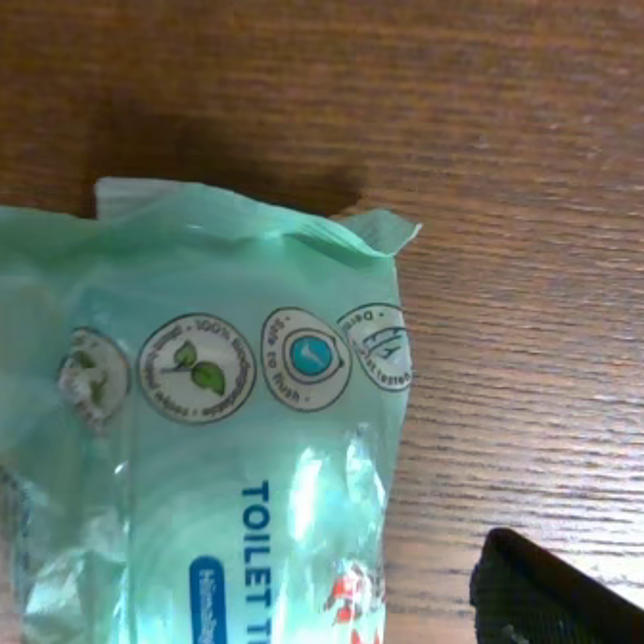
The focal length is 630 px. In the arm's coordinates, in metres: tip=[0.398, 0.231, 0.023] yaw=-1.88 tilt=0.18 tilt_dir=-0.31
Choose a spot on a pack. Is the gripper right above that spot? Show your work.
Pack: pixel (198, 422)
Going straight down, the gripper lands at: (230, 566)
Error right in the image ≈ -0.004 m
Error up in the image ≈ 0.027 m
Image right, in the arm's axes = (cos(yaw), sin(yaw)) = (cos(-1.88), sin(-1.88)) = (-0.304, -0.953)
Image up, in the arm's axes = (-sin(yaw), cos(yaw)) = (0.953, -0.304)
Move = error right · image right + error up · image up = -0.004 · (-0.304, -0.953) + 0.027 · (0.953, -0.304) = (0.027, -0.004) m
Goal = tip + move = (0.398, 0.231) + (0.027, -0.004) = (0.425, 0.227) m
Distance to move = √(0.027² + (-0.004)²) = 0.027 m
Lined up (within 0.02 m)? 0.027 ≥ 0.02, so no
